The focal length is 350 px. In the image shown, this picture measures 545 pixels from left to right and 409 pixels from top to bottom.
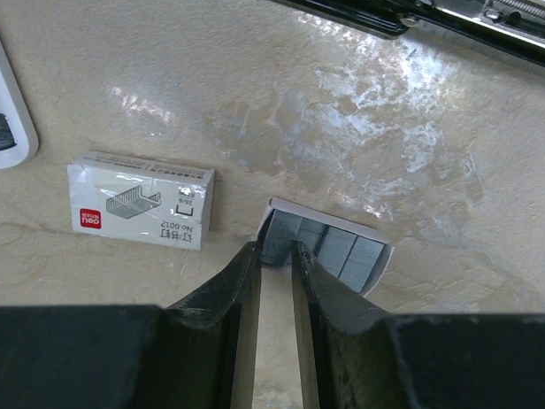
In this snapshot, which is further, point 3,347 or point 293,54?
point 293,54

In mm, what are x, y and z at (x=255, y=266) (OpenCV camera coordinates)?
(-6, 21, 116)

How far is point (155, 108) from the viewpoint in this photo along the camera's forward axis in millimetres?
142

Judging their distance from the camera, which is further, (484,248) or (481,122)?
(484,248)

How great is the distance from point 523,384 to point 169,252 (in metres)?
0.156

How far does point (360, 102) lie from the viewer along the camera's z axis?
0.139 m

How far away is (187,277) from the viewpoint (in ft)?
0.567

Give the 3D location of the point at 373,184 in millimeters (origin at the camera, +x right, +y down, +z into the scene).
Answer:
(45, -9, 152)

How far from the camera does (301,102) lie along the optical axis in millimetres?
140

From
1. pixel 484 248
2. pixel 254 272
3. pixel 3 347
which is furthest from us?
pixel 484 248

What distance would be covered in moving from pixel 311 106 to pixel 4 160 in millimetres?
126

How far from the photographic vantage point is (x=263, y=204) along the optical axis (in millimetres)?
157

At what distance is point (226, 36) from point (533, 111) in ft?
0.416

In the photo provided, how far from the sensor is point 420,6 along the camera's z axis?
10.5 centimetres

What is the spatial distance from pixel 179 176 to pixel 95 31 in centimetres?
6.2

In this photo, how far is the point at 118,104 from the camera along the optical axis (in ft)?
0.464

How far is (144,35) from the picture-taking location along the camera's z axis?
5.19 inches

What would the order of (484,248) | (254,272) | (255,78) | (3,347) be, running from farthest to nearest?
1. (484,248)
2. (255,78)
3. (254,272)
4. (3,347)

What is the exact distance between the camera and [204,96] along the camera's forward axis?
0.458ft

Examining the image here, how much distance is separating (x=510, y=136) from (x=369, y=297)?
3.80 inches

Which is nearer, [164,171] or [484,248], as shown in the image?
[164,171]

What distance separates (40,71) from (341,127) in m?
0.122

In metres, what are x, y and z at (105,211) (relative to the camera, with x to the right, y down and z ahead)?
(-0.067, 0.003, 0.141)
